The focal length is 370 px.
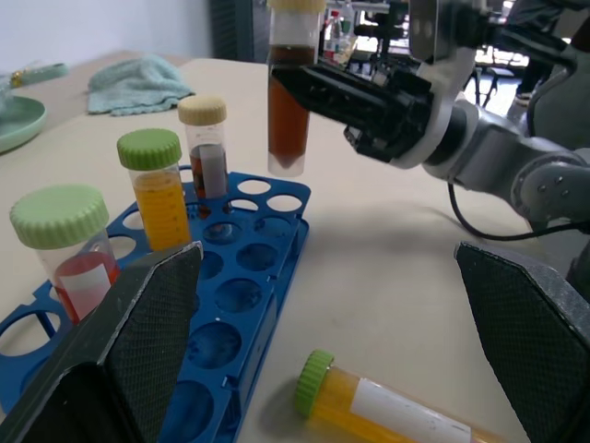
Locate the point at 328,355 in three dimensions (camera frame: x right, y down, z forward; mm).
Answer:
(17, 72, 195)

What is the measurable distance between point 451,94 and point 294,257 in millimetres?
158

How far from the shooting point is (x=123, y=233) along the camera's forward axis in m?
0.253

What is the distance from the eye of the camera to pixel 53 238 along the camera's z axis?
0.141m

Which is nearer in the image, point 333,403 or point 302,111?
point 333,403

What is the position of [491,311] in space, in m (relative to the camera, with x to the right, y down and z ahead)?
(0.044, 0.020, 0.082)

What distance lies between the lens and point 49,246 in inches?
5.58

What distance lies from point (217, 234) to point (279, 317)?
0.072 metres

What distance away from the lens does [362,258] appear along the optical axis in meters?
0.299

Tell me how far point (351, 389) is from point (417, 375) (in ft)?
0.190

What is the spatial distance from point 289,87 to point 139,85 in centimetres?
48.5

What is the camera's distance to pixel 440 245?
0.316 metres

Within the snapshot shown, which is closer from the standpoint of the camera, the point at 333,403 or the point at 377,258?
the point at 333,403

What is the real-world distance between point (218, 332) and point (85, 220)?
0.278ft

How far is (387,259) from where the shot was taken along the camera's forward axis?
0.299m

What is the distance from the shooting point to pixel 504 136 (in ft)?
0.818

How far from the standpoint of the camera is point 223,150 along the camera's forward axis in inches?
10.71

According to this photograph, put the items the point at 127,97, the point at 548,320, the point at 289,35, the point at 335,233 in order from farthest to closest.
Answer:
the point at 127,97, the point at 335,233, the point at 289,35, the point at 548,320

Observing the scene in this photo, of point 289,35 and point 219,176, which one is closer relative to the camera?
point 289,35

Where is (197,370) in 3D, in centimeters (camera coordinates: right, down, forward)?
(-4.5, 6.9, 16.6)

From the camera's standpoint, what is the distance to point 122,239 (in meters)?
0.286

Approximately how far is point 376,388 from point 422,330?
75 mm

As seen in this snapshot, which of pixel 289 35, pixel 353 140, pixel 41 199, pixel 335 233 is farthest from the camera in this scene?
pixel 335 233
